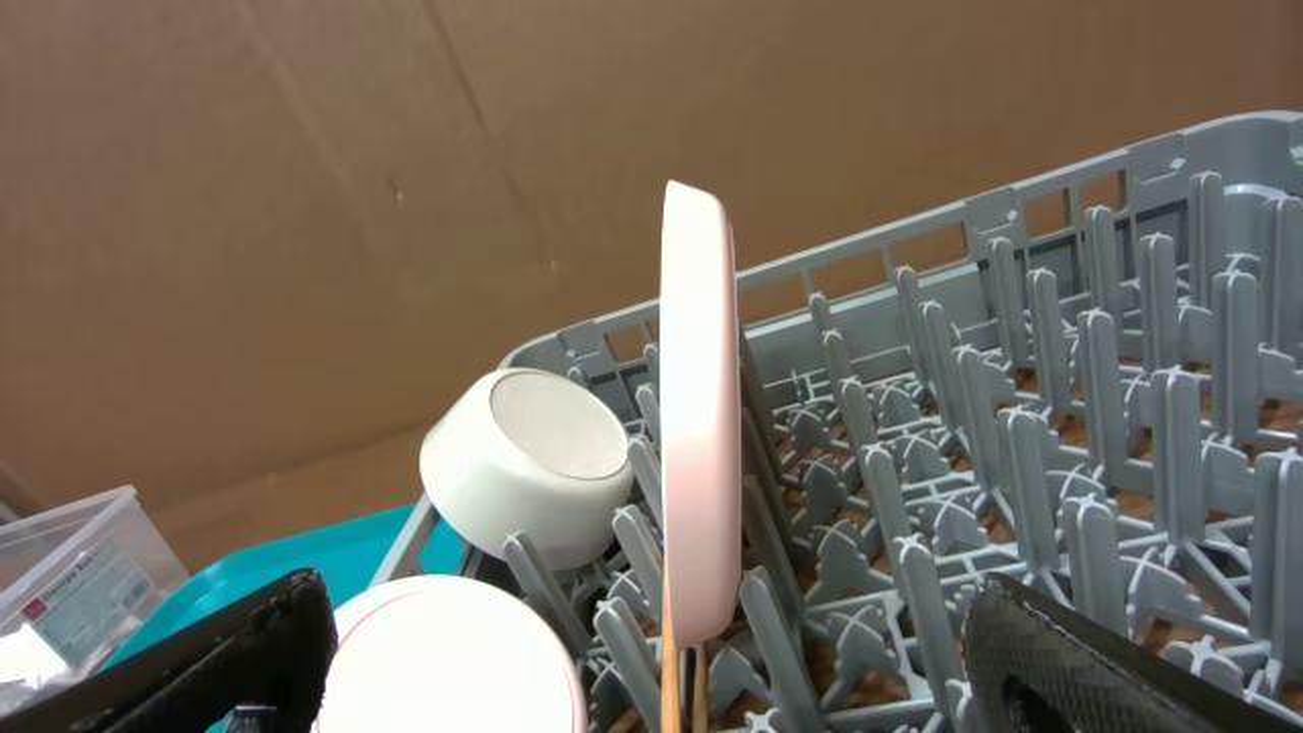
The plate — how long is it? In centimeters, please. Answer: around 14.5cm
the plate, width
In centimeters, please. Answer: around 2.3cm
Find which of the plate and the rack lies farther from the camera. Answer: the rack
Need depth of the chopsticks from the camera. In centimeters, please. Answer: around 23.5cm
